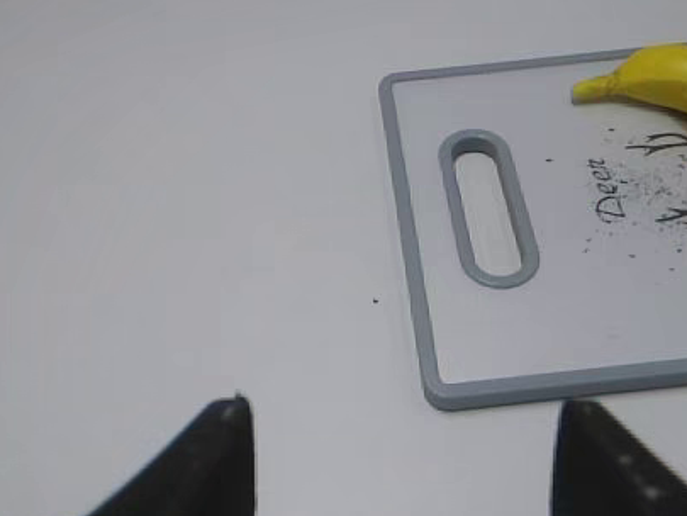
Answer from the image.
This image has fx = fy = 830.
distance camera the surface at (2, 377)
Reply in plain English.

Looks like 16.0 inches.

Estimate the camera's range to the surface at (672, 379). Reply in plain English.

Around 14.7 inches.

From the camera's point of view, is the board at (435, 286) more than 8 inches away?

Yes.

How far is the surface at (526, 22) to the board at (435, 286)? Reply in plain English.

Around 8.9 inches, point to point.

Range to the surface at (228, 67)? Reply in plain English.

Depth: 21.1 inches.

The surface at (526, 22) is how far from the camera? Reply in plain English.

Approximately 21.4 inches.

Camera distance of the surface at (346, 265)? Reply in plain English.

Roughly 17.0 inches from the viewpoint.

